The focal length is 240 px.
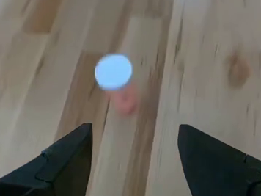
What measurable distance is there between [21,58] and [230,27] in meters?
0.221

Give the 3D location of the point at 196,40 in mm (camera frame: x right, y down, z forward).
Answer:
(65, -57, 236)

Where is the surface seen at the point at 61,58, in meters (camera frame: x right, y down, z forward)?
(-0.074, -0.042, 0.249)

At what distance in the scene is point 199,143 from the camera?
0.086 meters

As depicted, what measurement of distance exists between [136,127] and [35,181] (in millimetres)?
156

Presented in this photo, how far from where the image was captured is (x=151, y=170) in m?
0.195

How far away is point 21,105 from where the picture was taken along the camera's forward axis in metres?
0.233

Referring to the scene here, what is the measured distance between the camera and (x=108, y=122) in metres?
0.215

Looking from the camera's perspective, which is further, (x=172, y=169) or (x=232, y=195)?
(x=172, y=169)

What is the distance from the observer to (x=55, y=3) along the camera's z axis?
28.2 centimetres

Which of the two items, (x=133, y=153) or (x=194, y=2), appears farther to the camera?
(x=194, y=2)

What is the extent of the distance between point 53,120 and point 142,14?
146 mm

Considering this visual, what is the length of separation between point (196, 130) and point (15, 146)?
7.16 inches

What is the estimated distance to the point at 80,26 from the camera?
0.263m

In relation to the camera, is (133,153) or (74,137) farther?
(133,153)

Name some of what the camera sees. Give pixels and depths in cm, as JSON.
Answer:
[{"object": "bottle", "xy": [116, 86], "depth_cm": 15.9}]

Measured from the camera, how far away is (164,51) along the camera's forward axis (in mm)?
236

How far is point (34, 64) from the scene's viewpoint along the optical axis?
0.822 feet
